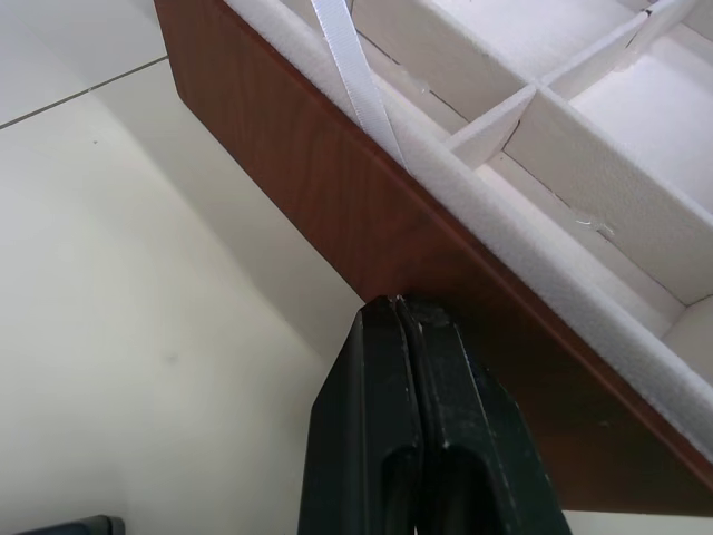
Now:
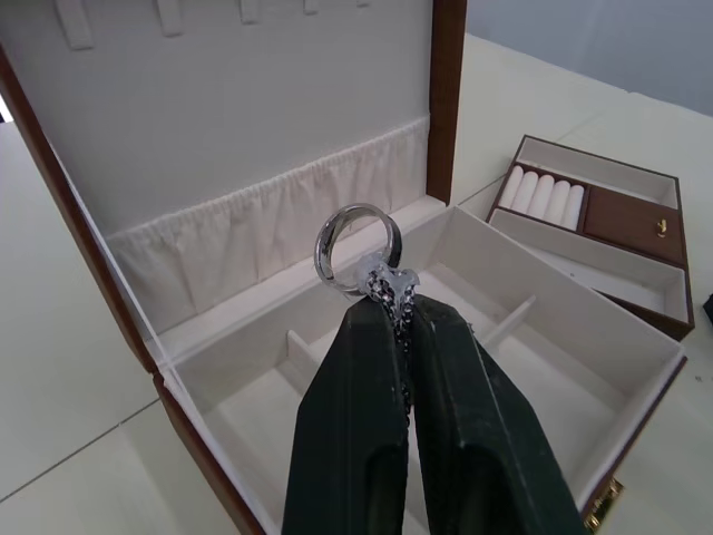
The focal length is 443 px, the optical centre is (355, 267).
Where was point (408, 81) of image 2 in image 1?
out of view
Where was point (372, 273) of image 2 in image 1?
moved
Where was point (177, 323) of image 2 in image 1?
out of view
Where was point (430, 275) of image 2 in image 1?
out of view
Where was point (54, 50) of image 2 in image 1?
out of view
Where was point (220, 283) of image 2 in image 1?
out of view
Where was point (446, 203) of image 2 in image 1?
out of view
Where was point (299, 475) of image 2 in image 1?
on the gripper
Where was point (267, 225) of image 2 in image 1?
out of view
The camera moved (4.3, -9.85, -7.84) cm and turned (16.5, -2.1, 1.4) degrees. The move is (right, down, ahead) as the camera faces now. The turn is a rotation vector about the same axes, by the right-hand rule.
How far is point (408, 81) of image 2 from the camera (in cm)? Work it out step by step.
Same point in image 1: out of view, so can't triangulate
Depth ≈ 26.9 cm
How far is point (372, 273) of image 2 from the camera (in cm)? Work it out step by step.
Same point in image 1: it moved, so can't triangulate
Depth ≈ 10.1 cm
